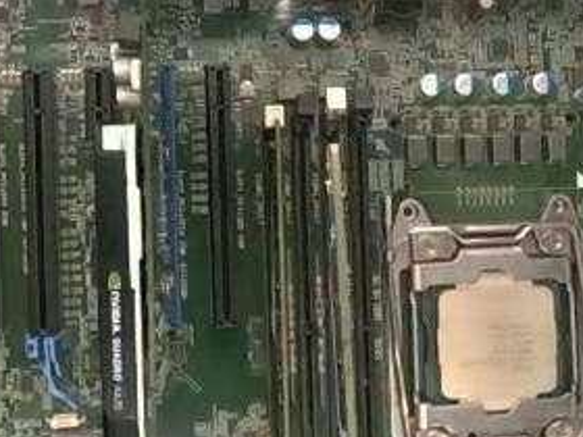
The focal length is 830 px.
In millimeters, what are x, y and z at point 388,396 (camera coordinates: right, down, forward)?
(35, 63, 297)

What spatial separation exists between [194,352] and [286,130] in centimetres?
8.4

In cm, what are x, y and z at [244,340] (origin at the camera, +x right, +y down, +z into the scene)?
(-1.6, 4.3, 29.3)

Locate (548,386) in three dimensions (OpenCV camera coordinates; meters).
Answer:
(0.092, 0.060, 0.296)

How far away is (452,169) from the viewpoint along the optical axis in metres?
0.299

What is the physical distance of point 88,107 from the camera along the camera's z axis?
0.280 meters

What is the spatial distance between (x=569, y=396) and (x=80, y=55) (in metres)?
0.212

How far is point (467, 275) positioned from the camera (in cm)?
29.4

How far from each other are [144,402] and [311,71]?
0.132 meters

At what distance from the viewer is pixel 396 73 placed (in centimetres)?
29.7

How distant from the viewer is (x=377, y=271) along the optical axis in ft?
0.972

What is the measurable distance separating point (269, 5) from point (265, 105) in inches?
1.42

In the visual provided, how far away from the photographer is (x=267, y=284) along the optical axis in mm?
293

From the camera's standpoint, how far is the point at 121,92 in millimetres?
231

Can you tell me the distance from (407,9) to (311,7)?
0.034 metres

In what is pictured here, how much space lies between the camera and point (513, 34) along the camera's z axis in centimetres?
30.0

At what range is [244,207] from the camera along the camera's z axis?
29.2cm
